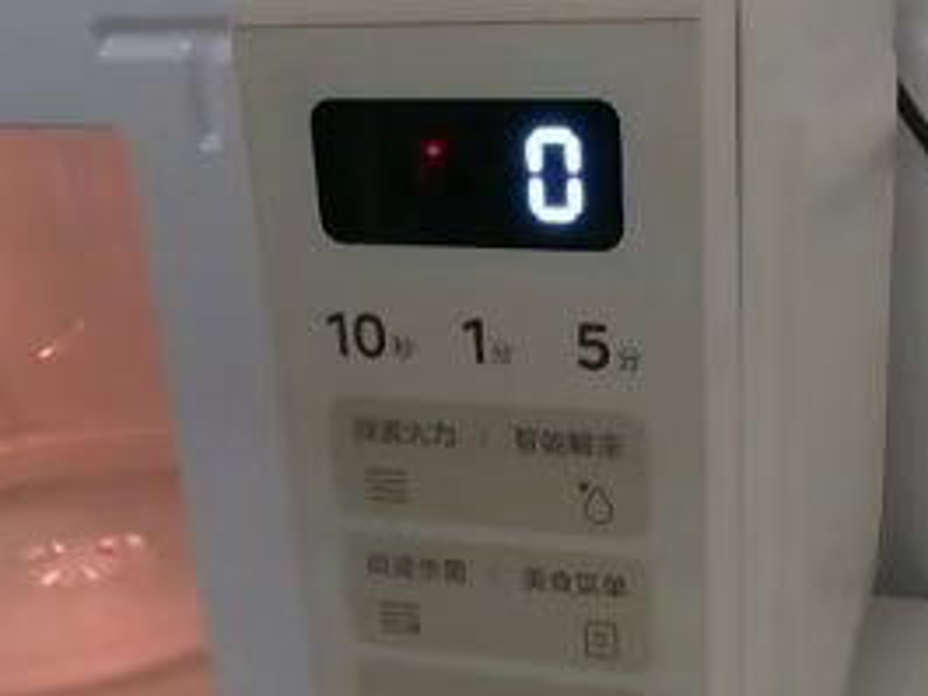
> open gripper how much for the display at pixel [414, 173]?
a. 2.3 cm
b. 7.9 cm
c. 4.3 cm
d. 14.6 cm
a
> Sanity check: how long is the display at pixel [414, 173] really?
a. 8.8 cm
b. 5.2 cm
b
